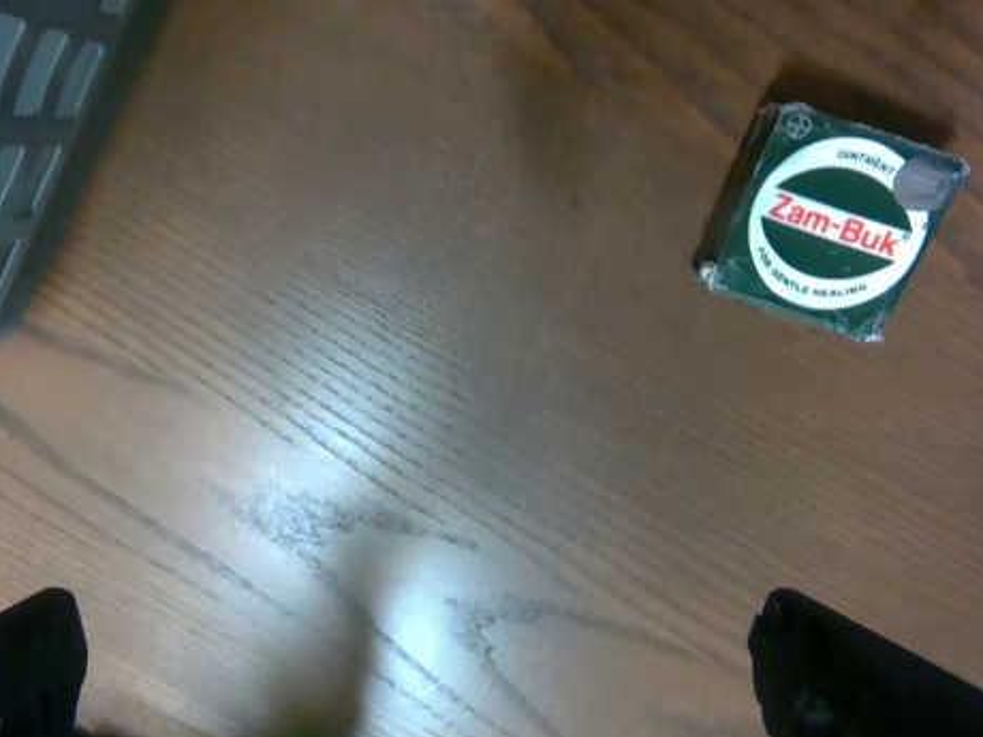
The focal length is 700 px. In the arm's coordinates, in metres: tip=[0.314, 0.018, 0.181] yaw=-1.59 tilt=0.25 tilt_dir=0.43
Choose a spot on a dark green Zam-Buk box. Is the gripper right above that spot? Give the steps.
Dark green Zam-Buk box: pixel (836, 199)
Going straight down, the gripper lands at: (461, 358)
Gap right in the picture: about 0.123 m
Gap up in the picture: about 0.064 m
Picture right, in the arm's axes = (cos(yaw), sin(yaw)) = (cos(-1.59), sin(-1.59)) = (-0.019, -1.000)
Picture up, in the arm's axes = (-sin(yaw), cos(yaw)) = (1.000, -0.019)
Move = gap right * picture right + gap up * picture up = 0.123 * (-0.019, -1.000) + 0.064 * (1.000, -0.019) = (0.062, -0.124) m
New position = tip + move = (0.314, 0.018) + (0.062, -0.124) = (0.376, -0.106) m
Length of the move = sqrt(0.062^2 + (-0.124)^2) = 0.139 m
Lined up (within 0.02 m)? 0.139 >= 0.02, so no
